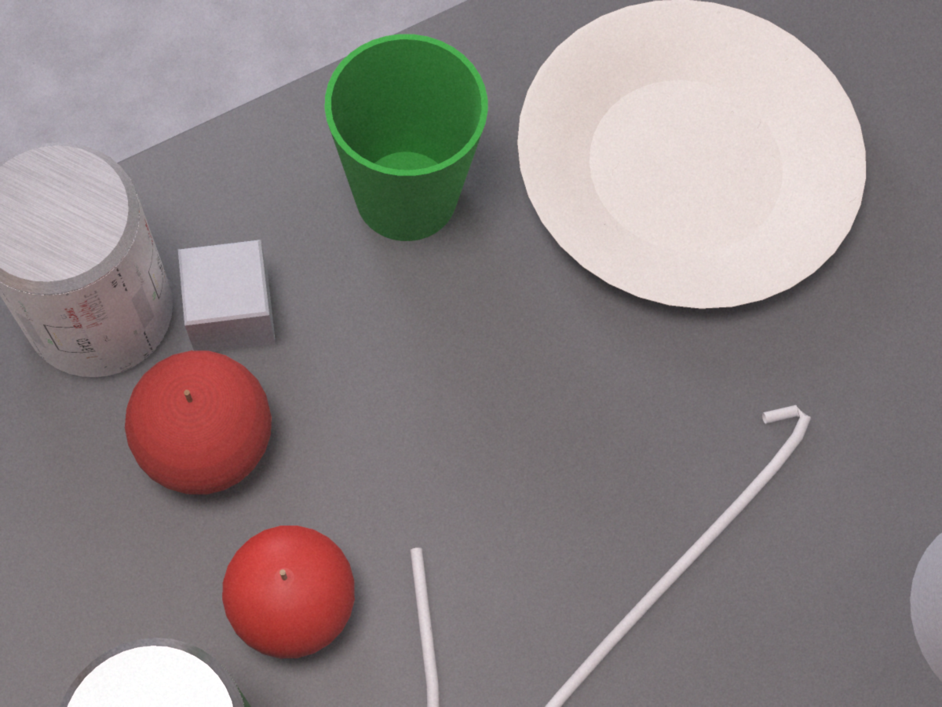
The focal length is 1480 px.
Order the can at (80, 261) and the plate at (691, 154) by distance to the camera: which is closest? the can
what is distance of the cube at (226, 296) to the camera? 70.8 cm
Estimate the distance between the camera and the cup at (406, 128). 76.4 cm
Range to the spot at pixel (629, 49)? 80.1 cm
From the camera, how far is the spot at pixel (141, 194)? 77.1 cm
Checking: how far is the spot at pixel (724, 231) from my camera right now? 77.3 cm
